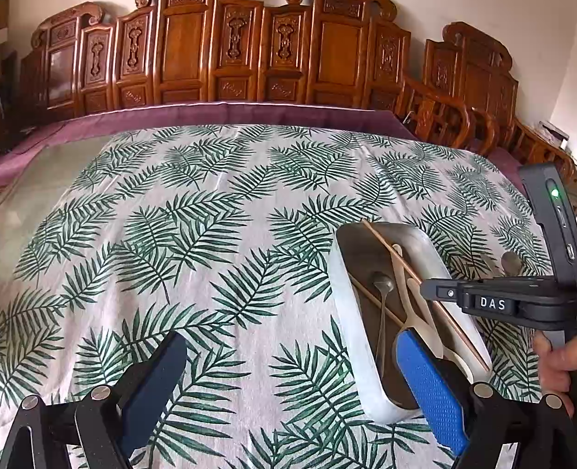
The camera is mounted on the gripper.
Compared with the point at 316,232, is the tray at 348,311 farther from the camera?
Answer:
no
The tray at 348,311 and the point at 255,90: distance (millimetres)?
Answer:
1179
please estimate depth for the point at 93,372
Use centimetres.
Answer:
20.4
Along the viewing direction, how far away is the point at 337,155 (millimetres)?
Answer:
568
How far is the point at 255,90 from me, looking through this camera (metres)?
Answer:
1.163
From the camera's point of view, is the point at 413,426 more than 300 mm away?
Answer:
no
